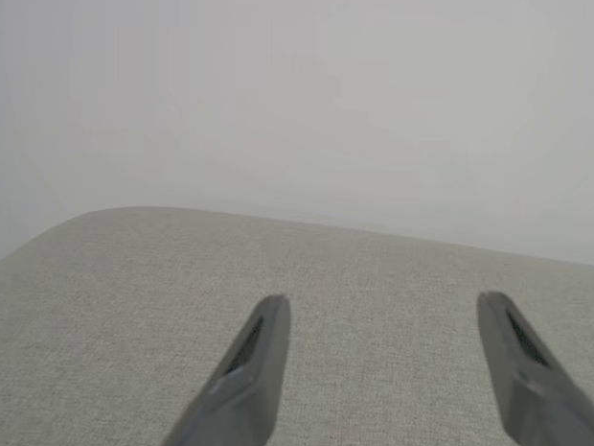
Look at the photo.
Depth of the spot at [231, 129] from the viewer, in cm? 67.2 centimetres.
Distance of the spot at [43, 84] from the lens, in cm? 68.6 centimetres.
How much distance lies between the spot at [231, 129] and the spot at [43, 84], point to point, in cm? 24.6 centimetres.
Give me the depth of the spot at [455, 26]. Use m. 0.560 metres.
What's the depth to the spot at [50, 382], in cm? 30.4 centimetres.
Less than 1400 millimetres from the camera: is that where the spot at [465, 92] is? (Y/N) Y.
